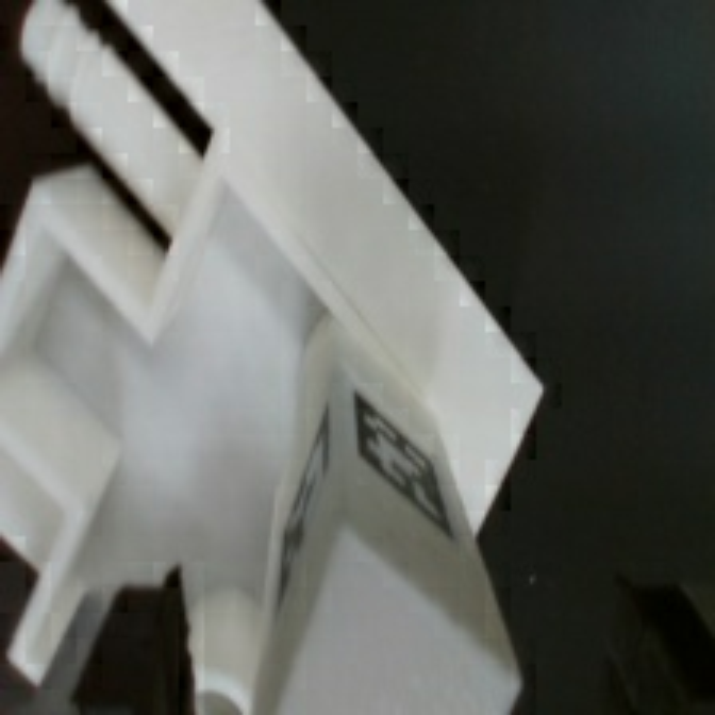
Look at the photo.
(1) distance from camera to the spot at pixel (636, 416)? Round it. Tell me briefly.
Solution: Estimated at 17 cm.
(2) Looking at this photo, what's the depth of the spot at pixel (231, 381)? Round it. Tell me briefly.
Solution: Roughly 16 cm from the viewpoint.
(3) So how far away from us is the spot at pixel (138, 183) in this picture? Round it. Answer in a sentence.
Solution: The camera is 13 cm from the spot at pixel (138, 183).
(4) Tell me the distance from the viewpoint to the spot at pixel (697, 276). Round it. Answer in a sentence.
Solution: That's 16 cm.
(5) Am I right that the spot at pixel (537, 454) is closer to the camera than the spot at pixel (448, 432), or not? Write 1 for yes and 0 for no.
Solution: 0
